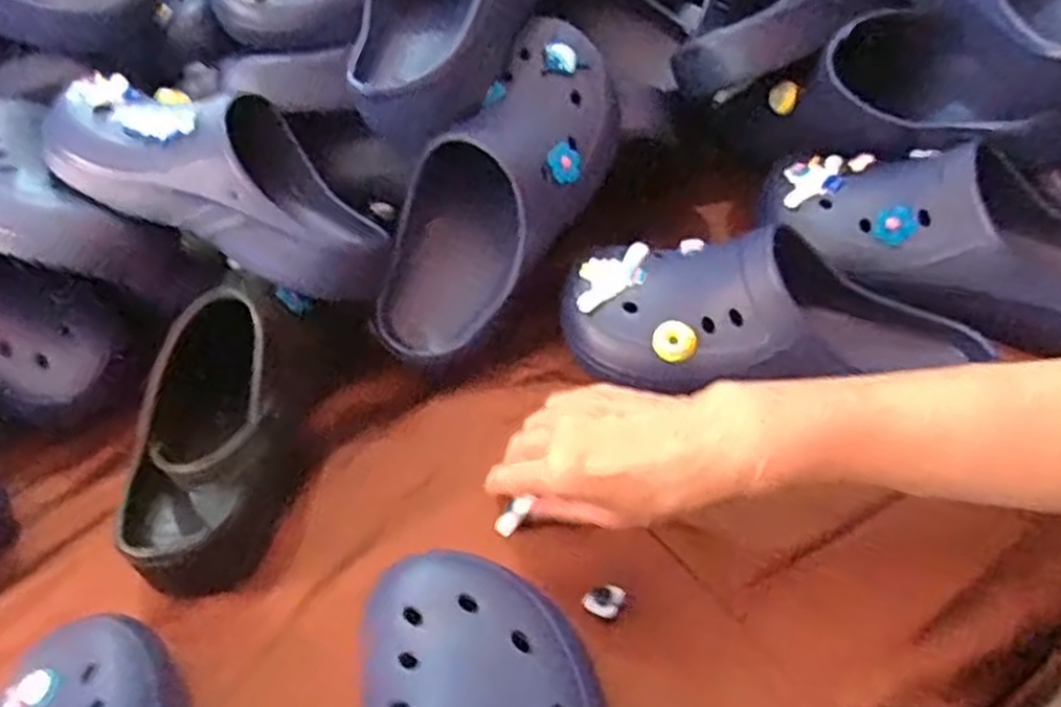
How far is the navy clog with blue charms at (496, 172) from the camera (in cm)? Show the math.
Endpoints: (600, 55), (383, 344)
Actual size: about 24.5 cm
Apparent size = sqrt((600 - 383)^2 + (344 - 55)^2) = 361 px
Focal length: about 810 px
Distance from the camera = focal length * actual size / apparent size = 810 * 24.5 / 361 = 55.0 cm
